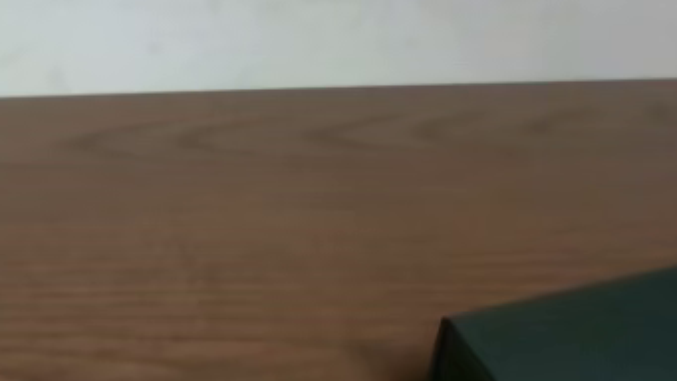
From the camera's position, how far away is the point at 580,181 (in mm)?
514

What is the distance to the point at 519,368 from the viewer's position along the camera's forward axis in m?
0.230

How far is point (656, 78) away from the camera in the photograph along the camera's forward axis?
75.2 cm

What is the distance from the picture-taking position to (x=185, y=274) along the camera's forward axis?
0.371 m

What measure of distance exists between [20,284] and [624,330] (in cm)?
30.2

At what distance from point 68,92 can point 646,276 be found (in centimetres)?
49.5

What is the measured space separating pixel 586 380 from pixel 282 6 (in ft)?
1.480

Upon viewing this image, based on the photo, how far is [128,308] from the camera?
13.44 inches

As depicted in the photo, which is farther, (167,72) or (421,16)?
(421,16)

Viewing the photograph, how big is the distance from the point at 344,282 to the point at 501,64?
0.392 meters

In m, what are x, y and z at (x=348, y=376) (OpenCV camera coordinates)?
(0.004, 0.092, 0.320)

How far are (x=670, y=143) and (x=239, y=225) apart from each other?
389mm

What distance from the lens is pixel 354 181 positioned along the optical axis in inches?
18.98

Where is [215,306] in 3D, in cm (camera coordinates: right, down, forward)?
(-6.9, 6.4, 35.1)

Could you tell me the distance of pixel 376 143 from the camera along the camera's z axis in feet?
1.759

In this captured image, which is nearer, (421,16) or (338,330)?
(338,330)

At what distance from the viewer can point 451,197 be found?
476 millimetres

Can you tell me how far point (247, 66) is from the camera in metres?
0.611

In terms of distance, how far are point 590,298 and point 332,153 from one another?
28.0cm

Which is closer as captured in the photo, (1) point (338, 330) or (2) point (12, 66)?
(1) point (338, 330)

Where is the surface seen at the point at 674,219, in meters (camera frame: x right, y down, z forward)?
(0.232, 0.020, 0.477)

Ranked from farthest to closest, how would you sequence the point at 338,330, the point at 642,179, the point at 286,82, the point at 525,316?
the point at 286,82 > the point at 642,179 > the point at 338,330 > the point at 525,316

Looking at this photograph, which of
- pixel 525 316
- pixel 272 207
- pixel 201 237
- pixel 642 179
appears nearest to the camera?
pixel 525 316
